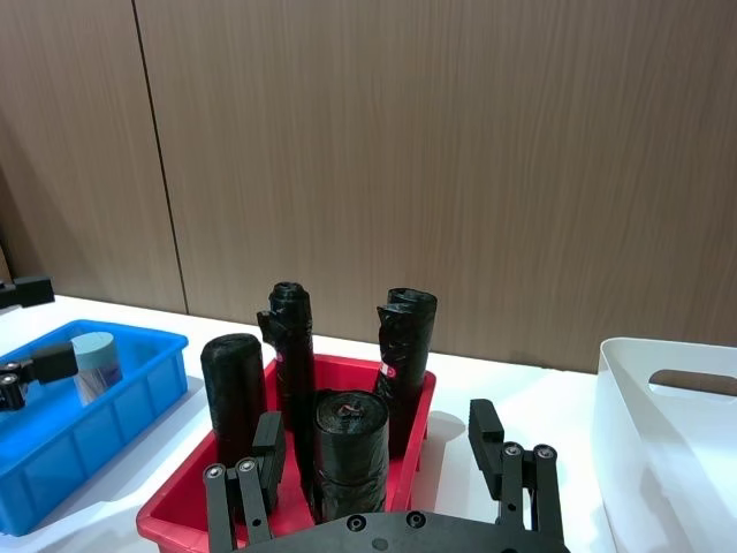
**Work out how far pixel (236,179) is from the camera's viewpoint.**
It's 65.6 centimeters away.

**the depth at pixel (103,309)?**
I'd estimate 78.9 centimeters.

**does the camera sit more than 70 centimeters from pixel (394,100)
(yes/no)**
no

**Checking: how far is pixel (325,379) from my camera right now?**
It's about 50.7 centimeters away.

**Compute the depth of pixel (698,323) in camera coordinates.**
Roughly 54.5 centimeters.

